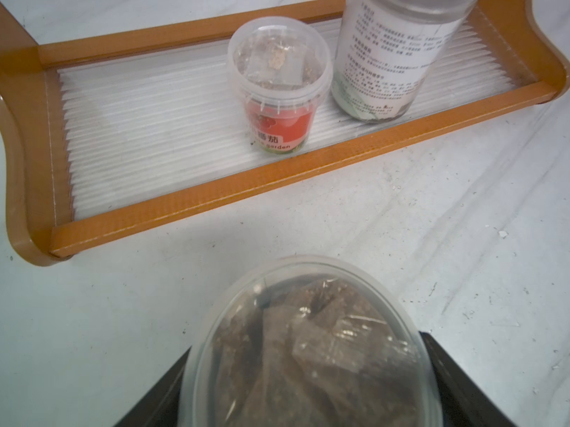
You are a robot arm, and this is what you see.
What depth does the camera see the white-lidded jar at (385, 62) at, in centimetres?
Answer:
16.9 cm
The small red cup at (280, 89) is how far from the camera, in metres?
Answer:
0.150 m
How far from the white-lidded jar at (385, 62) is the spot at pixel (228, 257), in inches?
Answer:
7.0 in
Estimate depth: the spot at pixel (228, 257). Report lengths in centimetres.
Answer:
18.9 cm
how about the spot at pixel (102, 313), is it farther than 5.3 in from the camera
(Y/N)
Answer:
Y
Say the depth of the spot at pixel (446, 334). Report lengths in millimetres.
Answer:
182 mm
